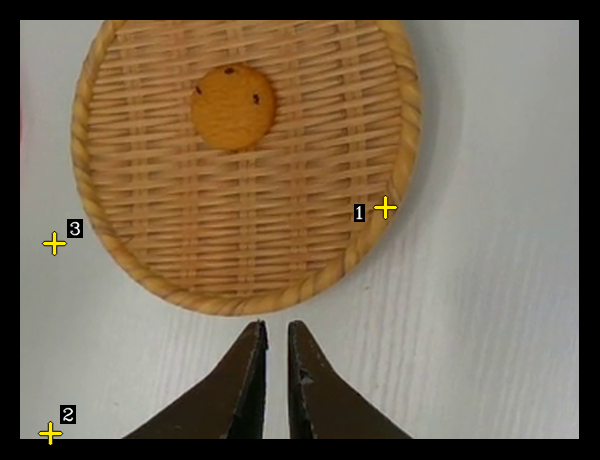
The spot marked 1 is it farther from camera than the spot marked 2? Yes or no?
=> no
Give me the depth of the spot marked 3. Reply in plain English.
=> Somewhere near 35.1 cm.
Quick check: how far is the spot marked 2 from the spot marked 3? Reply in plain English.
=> Around 10.7 cm.
